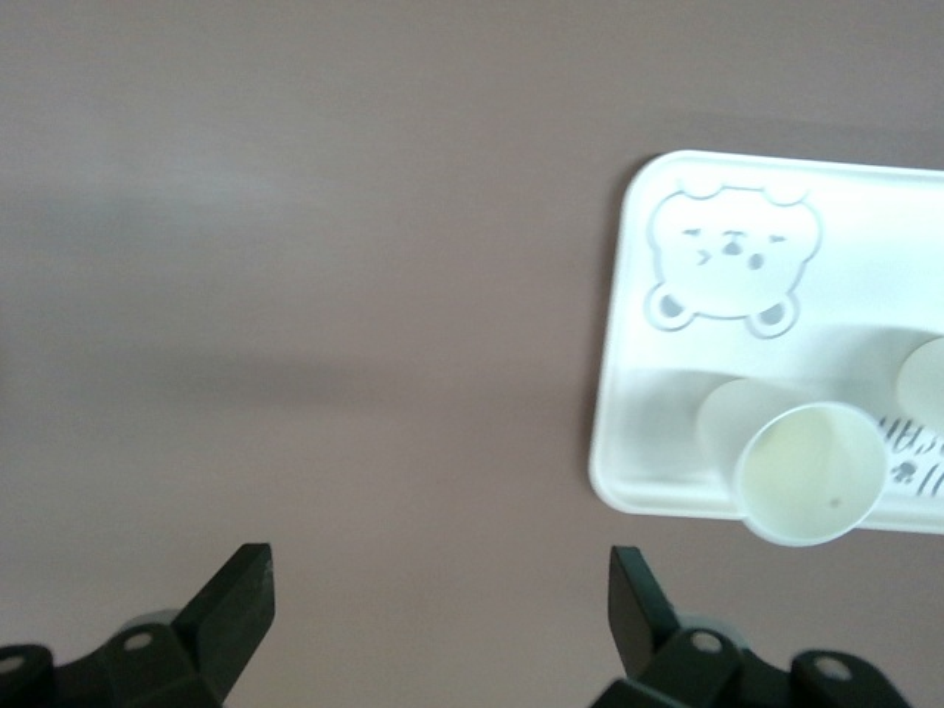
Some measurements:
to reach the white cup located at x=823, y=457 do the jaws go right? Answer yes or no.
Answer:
Yes
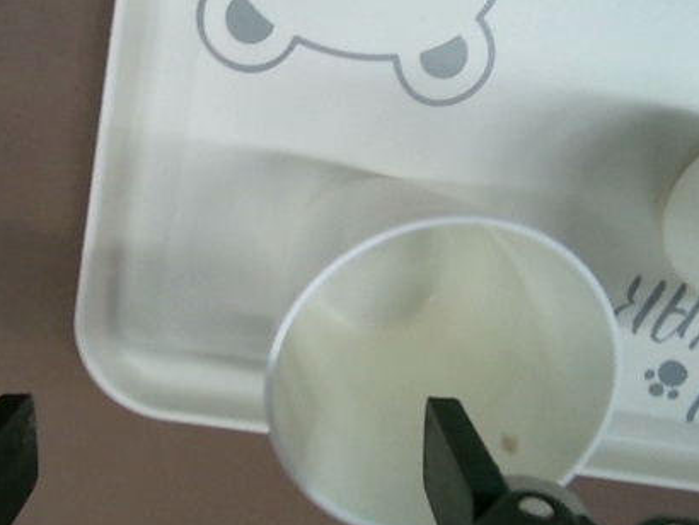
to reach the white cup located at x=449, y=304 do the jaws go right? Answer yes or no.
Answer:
Yes
